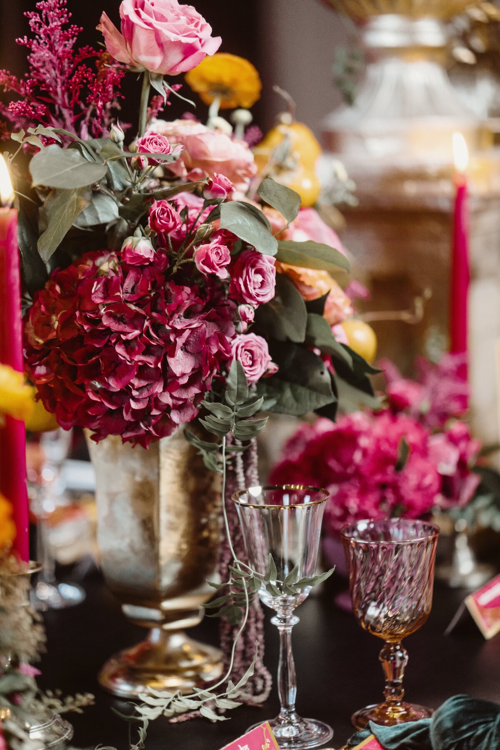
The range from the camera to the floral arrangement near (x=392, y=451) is 123.9 centimetres.
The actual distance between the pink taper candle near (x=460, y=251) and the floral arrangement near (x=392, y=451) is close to 22.8 centimetres.
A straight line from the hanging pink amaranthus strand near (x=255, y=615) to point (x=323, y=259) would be 29.1 centimetres long.
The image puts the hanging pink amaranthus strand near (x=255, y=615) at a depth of 103.3 centimetres.
